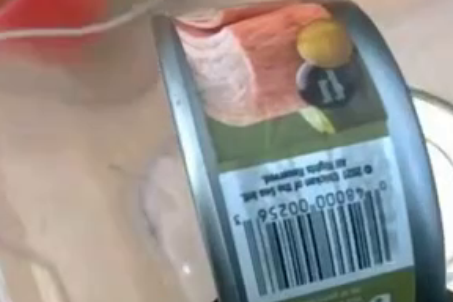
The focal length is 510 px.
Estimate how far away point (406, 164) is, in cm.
7.5
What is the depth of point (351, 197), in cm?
7.3
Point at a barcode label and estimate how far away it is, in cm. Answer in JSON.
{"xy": [323, 228], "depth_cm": 7.2}
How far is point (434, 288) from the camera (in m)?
0.080
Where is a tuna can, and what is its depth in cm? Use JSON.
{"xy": [302, 142], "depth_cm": 7.2}
